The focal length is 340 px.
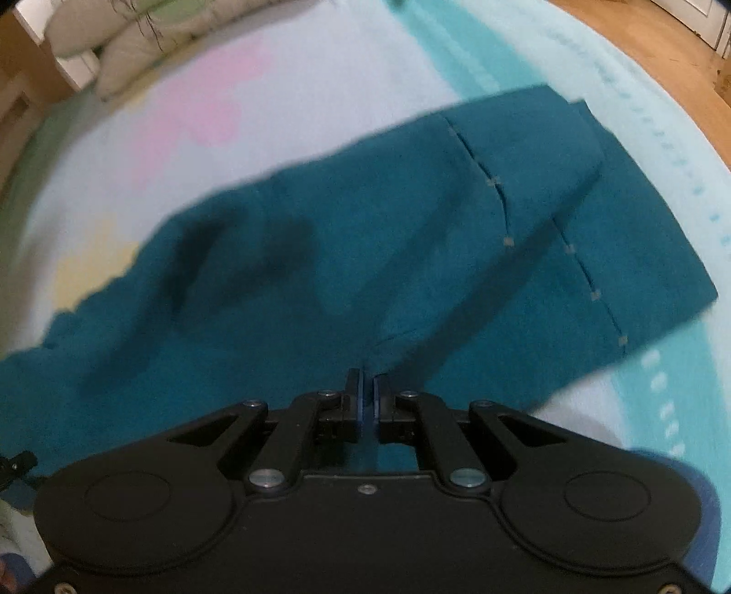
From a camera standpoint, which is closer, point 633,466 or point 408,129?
point 633,466

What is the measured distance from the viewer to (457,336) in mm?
161

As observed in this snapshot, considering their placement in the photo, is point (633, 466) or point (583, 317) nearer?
point (633, 466)

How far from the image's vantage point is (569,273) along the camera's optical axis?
6.56 inches

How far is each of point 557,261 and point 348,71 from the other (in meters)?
0.266

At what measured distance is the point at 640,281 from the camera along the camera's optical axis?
0.508ft

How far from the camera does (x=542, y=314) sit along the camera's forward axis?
6.14 inches

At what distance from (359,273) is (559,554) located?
0.529ft

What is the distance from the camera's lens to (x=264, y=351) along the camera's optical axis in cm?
18.4

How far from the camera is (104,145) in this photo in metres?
0.413

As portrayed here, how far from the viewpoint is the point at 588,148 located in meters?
0.184

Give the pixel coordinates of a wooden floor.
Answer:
[662, 50]

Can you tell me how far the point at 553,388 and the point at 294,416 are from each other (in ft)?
0.400

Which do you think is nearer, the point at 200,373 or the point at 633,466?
the point at 633,466

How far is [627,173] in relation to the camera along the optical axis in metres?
0.177

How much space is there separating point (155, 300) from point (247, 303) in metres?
0.090

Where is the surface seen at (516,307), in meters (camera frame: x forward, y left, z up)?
(0.160, -0.073, 0.002)

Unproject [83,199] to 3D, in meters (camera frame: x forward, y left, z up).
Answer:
(0.359, 0.421, 0.167)
